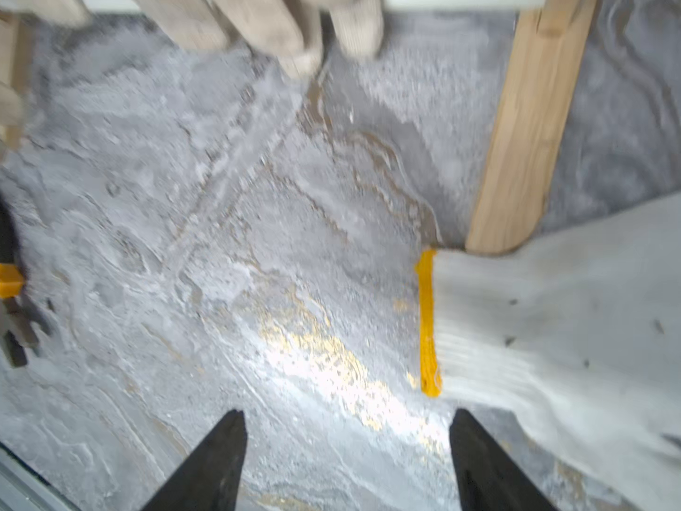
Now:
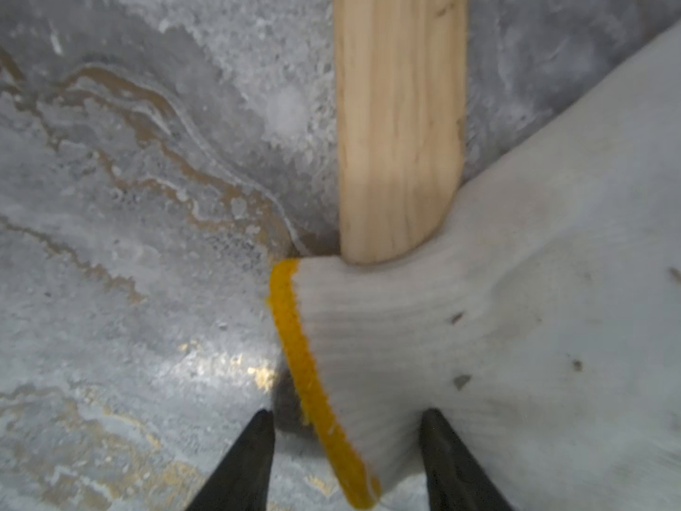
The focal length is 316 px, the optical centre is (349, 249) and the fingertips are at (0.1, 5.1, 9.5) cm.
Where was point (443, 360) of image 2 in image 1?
[501, 323]
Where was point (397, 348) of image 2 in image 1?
[477, 307]
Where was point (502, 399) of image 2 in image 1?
[532, 362]
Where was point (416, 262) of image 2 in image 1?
[503, 260]
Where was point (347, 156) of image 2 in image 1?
[480, 199]
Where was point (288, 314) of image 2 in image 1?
[427, 275]
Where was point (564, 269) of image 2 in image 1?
[585, 300]
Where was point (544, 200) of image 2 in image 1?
[580, 258]
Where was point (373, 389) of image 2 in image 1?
[458, 327]
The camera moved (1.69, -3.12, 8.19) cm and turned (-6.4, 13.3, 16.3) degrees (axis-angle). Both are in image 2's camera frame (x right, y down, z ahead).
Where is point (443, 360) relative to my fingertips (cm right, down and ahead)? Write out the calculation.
Same point in image 1: (501, 323)
Lens distortion: small
Without the rotation = (501, 323) rotated by (6.4, -13.3, -16.3) degrees = (426, 251)
Shift in y = 251 - 360 = -109 px
Pixels from centre = 251 - 249 = 2 px
Depth = (focal length * move down - pixels from centre * move ahead) / shift = (316 * (-3.12) - 2 * 8.19) / (-109) = (-985.92 - 16.38) / (-109) = -1002.3 / (-109) = 9.2 cm
Right of the camera ~ 2.7 cm
Down from the camera ~ 3.0 cm
Offset = (right, down, depth) - fingertips = (2.7, 3.0, 9.2) - (0.1, 5.1, 9.5) = (2.6, -2.1, -0.3) cm
Is that point where the fingertips would close? no
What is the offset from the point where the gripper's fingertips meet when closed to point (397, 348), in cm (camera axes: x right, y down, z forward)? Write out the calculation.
Same point in image 1: (477, 307)
Lens distortion: small
Without the rotation = (477, 307) rotated by (6.4, -13.3, -16.3) degrees = (403, 243)
Shift in y = 243 - 348 = -105 px
Pixels from centre = 243 - 249 = -6 px
Depth = (focal length * move down - pixels from centre * move ahead) / shift = (316 * (-3.12) - (-6) * 8.19) / (-105) = (-985.92 - (-49.14)) / (-105) = -936.78 / (-105) = 8.9 cm
Right of the camera ~ 1.4 cm
Down from the camera ~ 2.6 cm
Offset = (right, down, depth) - fingertips = (1.4, 2.6, 8.9) - (0.1, 5.1, 9.5) = (1.3, -2.5, -0.6) cm
Is that point where the fingertips would close? no
